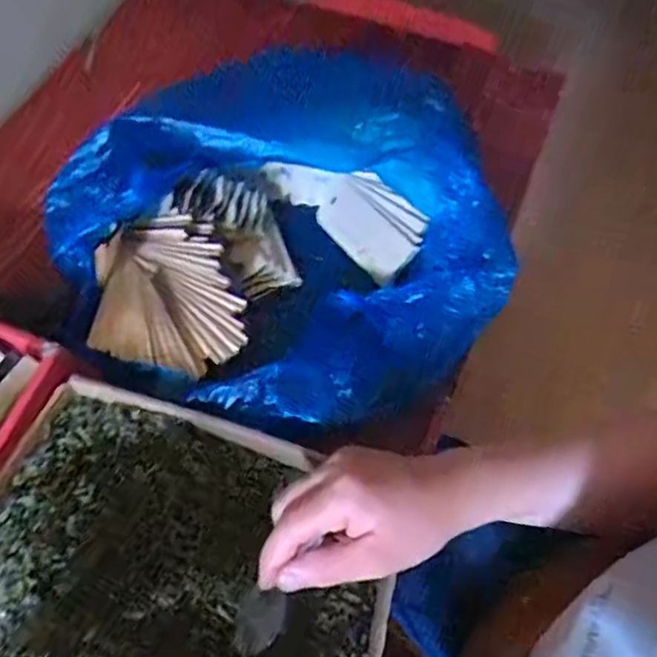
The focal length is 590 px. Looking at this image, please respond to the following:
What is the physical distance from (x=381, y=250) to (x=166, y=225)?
20.4 cm

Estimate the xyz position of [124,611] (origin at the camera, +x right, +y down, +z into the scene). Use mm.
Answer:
(-132, 183, 381)

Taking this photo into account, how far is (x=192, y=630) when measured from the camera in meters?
0.394

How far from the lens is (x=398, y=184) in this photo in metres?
0.526

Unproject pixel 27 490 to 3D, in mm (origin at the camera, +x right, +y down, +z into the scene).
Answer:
(-211, 114, 413)

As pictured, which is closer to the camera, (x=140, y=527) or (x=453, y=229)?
(x=140, y=527)

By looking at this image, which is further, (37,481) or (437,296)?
(437,296)

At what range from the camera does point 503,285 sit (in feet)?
1.619

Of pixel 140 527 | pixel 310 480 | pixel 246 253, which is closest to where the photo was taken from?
pixel 310 480

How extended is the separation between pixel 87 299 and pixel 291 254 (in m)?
0.195

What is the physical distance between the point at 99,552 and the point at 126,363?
0.145 metres

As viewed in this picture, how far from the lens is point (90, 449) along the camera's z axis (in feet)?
1.415

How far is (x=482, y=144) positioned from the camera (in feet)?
1.580

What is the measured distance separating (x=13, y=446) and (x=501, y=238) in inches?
16.19

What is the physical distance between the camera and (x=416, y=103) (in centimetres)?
48.1

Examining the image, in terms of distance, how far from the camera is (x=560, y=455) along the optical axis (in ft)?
1.256

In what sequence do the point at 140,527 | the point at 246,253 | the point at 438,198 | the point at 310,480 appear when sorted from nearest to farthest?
the point at 310,480 → the point at 140,527 → the point at 438,198 → the point at 246,253

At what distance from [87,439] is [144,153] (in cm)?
23.6

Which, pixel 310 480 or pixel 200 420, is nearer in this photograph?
pixel 310 480

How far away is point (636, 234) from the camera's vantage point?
0.409m

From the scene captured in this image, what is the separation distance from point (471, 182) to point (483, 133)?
52mm

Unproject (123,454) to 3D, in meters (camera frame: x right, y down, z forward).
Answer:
(-0.147, 0.090, 0.422)

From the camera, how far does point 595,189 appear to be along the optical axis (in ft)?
1.204
